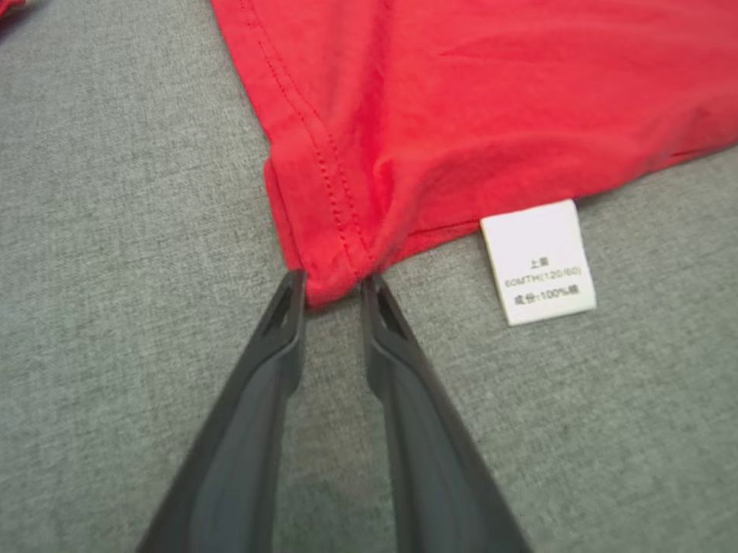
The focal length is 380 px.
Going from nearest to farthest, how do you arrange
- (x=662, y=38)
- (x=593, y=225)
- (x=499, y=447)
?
(x=499, y=447), (x=593, y=225), (x=662, y=38)

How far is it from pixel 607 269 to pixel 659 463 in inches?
1.99

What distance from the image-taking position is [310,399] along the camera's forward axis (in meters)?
0.091

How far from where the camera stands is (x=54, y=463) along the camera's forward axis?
3.05 inches

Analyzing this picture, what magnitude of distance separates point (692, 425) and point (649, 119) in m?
0.097

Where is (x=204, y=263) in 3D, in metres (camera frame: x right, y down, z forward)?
(-0.046, -0.004, 0.100)

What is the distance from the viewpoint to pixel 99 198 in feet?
0.341

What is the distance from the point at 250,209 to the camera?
0.108 m

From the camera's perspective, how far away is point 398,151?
0.117 meters

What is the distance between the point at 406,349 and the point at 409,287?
0.030m

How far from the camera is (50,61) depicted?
129 mm

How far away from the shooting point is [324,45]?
0.134 m

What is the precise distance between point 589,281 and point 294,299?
3.18 inches

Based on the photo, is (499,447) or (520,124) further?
(520,124)

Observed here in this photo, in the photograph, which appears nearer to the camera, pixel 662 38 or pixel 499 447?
pixel 499 447

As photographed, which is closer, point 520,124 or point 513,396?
point 513,396

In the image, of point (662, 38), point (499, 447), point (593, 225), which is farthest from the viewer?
point (662, 38)

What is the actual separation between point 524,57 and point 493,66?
1.3 cm

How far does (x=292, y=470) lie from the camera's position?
0.085 m

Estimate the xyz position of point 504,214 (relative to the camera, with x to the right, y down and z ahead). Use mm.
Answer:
(39, -18, 114)

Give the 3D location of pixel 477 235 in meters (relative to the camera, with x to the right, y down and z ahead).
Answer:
(0.031, -0.012, 0.113)

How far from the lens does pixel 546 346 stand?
10.4 centimetres

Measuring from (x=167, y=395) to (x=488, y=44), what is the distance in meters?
0.157
